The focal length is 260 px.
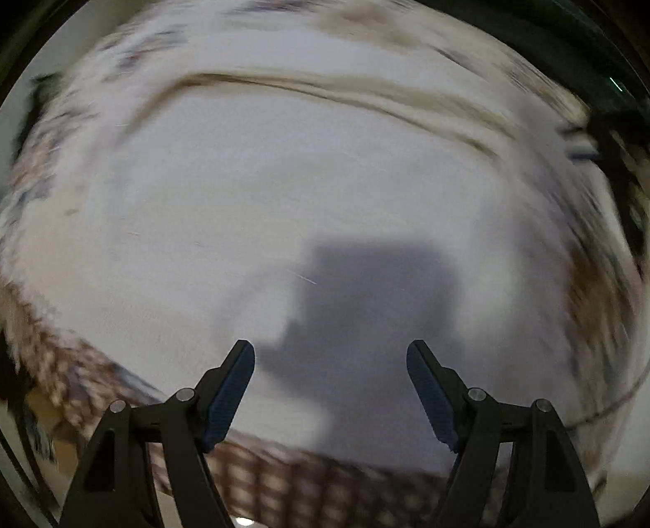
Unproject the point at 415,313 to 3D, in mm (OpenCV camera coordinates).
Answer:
(72, 39, 191)

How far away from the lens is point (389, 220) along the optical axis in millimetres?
209

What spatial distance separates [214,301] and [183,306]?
30 millimetres

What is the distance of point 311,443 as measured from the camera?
0.166 metres

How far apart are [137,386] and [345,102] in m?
0.351

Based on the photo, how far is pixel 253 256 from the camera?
0.195 meters

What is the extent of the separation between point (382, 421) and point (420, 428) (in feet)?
0.120

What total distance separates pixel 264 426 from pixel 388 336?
0.122 meters

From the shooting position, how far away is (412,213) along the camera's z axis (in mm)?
212

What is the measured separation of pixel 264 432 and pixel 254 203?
18.8 cm

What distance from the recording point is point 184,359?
17.5 cm

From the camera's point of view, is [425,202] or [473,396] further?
[425,202]

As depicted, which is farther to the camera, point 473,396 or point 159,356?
point 159,356

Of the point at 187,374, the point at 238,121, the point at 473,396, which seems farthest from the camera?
the point at 238,121

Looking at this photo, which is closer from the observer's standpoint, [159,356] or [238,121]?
[159,356]

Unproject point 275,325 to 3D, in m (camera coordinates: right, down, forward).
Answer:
(-0.038, 0.046, 0.185)

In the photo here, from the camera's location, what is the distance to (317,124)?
0.733 ft

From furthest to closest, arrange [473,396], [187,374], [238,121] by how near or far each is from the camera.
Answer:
[238,121], [187,374], [473,396]

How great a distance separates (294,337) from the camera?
18.4 centimetres

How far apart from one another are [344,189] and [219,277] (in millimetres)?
125

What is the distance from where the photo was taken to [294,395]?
17.5cm

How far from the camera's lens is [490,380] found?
18.1 centimetres

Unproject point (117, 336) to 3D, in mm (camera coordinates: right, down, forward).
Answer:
(-198, 66, 176)
